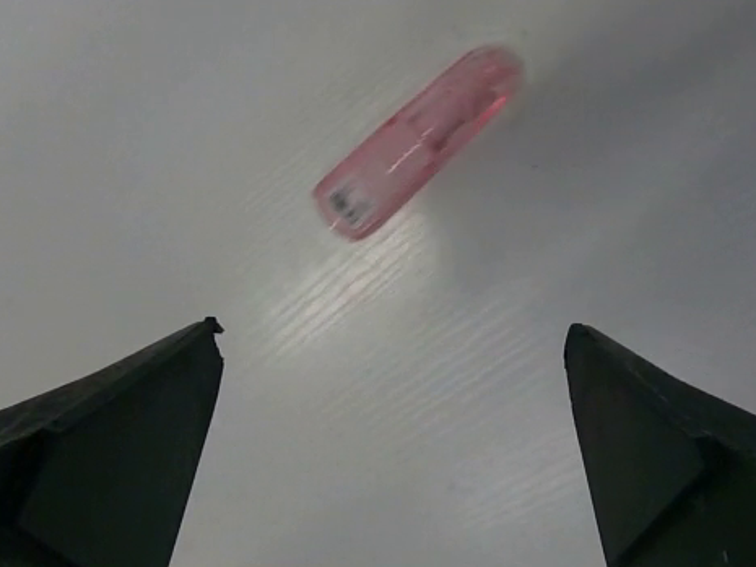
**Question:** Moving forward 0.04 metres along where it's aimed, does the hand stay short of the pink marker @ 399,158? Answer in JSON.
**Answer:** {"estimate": true}

